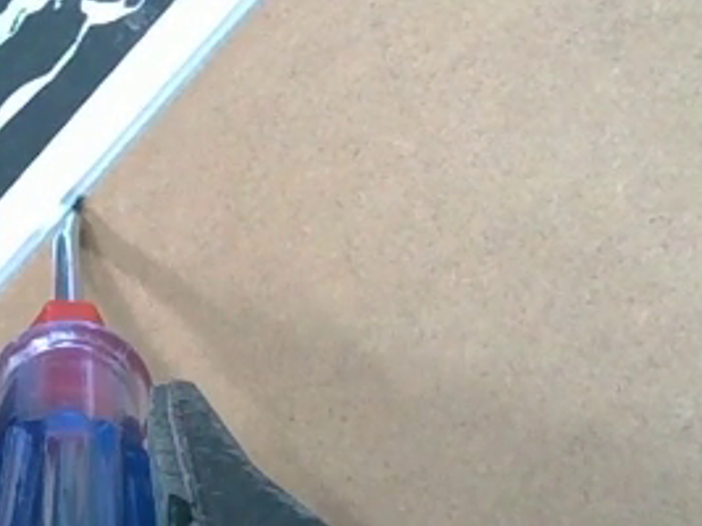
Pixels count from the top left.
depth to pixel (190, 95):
24 centimetres
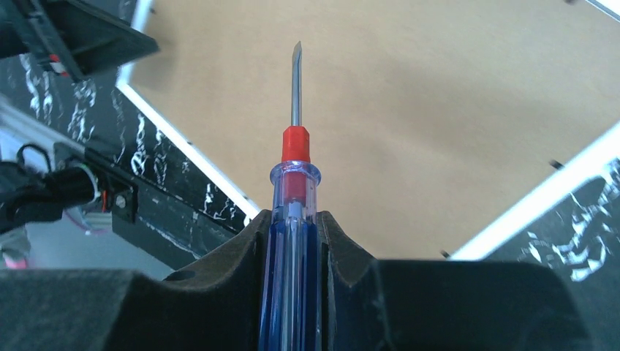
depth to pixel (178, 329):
5 centimetres
